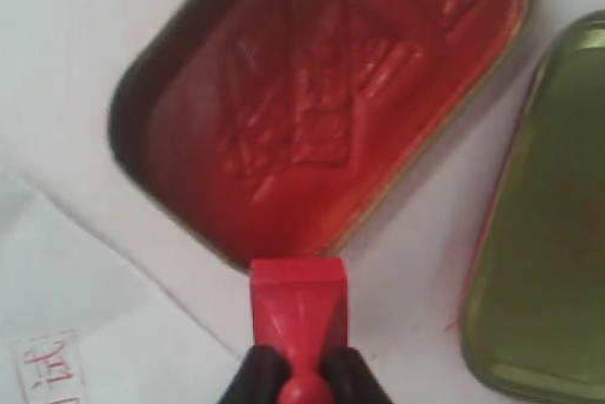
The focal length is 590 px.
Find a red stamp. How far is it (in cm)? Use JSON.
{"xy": [47, 362], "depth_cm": 19.8}
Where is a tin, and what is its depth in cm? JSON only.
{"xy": [572, 314], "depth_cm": 21.2}
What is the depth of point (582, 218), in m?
0.21
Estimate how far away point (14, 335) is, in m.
0.20
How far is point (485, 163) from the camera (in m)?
0.21
